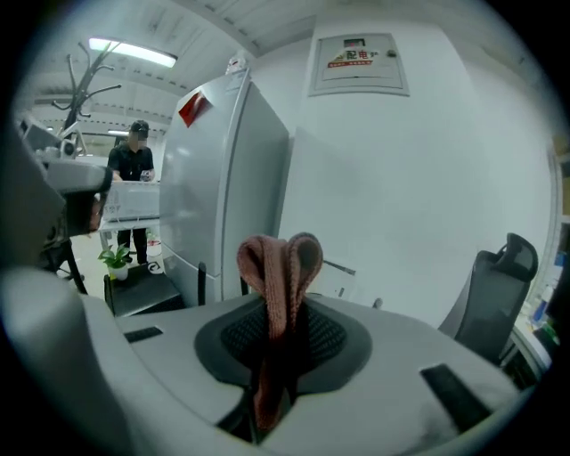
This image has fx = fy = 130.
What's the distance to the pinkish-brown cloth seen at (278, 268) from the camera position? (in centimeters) 8.3
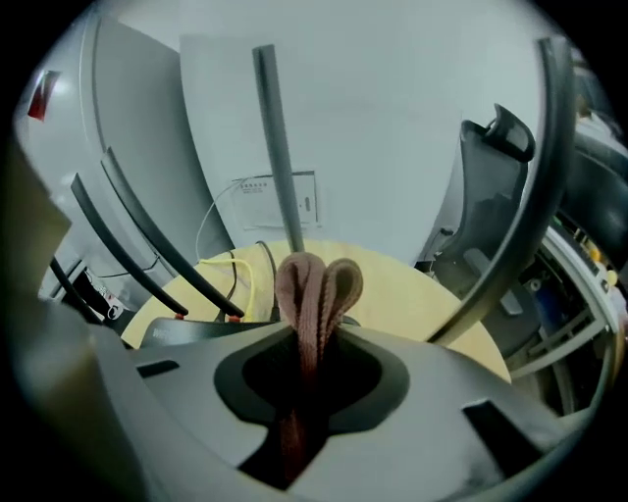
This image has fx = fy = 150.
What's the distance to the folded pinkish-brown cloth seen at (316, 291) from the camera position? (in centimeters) 8.5
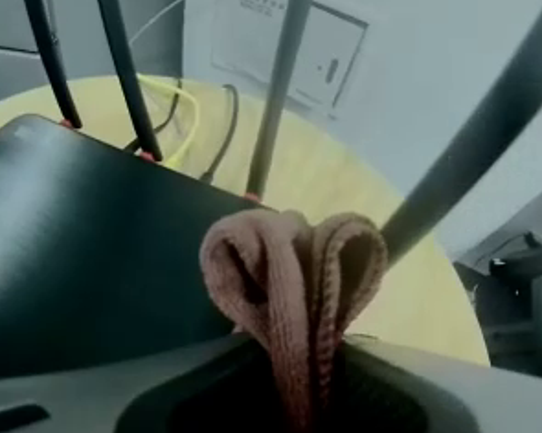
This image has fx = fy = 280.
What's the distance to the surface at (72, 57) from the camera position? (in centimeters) 43.2
